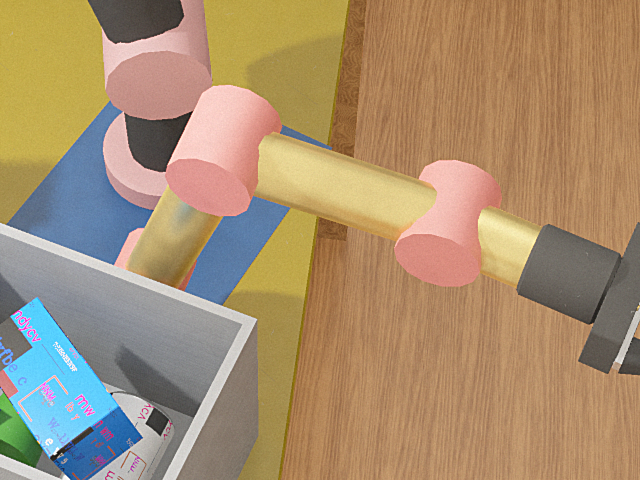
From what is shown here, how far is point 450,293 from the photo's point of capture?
2497 millimetres

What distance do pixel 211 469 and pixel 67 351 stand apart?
0.16m

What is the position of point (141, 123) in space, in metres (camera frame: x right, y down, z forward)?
(-0.180, -0.118, 1.405)

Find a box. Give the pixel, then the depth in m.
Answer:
(60, 395), 1.149 m

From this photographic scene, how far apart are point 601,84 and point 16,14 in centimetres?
147.3

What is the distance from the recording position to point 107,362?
52.00 inches

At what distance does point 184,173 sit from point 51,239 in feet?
1.46

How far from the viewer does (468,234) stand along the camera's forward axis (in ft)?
3.52

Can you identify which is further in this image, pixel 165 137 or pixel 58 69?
pixel 58 69

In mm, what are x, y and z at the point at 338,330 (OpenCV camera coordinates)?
(33, 159, 2447)

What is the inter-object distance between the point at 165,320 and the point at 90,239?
28.5 centimetres

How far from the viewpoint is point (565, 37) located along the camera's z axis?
284.9 centimetres

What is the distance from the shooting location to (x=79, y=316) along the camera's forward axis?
1265 mm

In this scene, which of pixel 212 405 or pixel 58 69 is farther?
pixel 58 69

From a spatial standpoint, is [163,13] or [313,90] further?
[313,90]

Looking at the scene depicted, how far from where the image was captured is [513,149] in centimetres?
268.4

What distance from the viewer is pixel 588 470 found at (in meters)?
2.31

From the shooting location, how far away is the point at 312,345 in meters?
2.43
